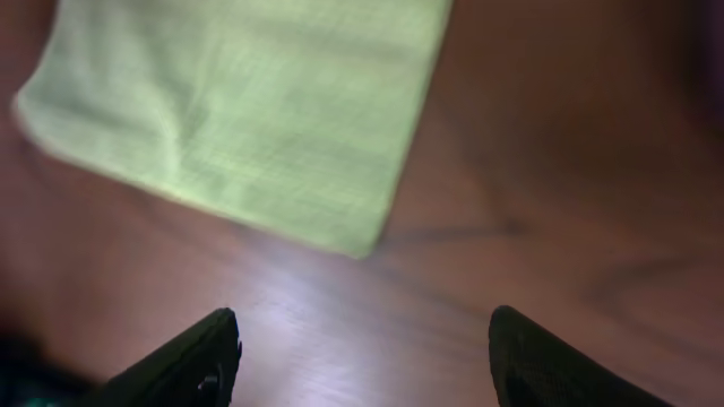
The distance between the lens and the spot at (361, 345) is 24.3 centimeters.
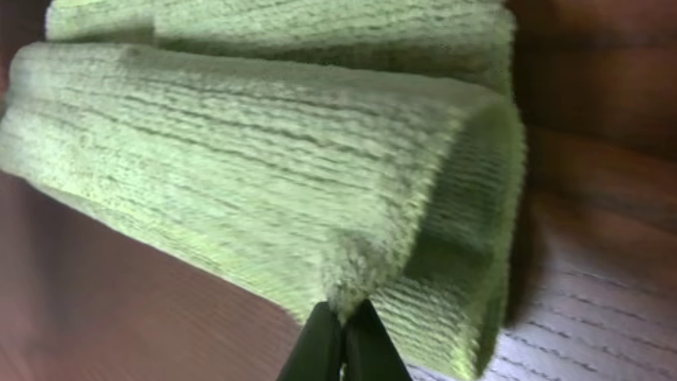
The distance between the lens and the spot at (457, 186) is 11.2 centimeters.
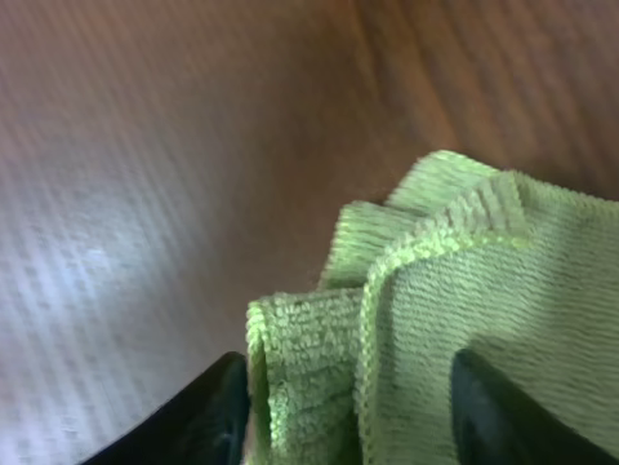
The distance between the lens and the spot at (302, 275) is 14.6 centimeters.
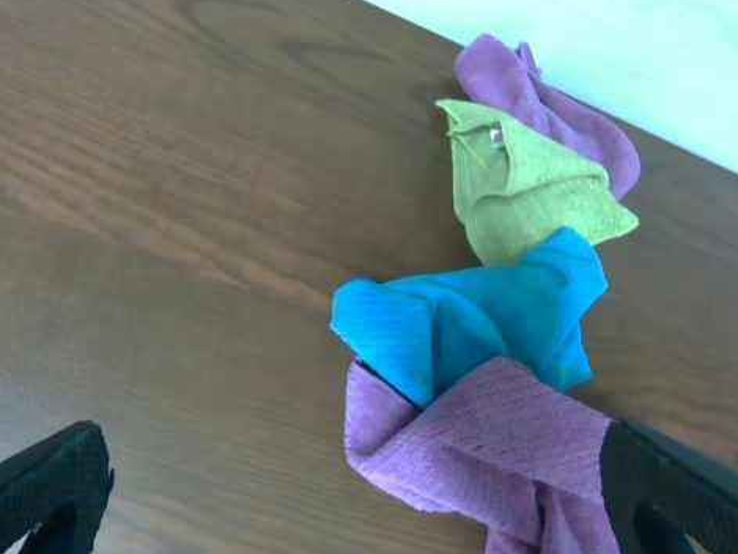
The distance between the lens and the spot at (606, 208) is 45.7 centimeters.
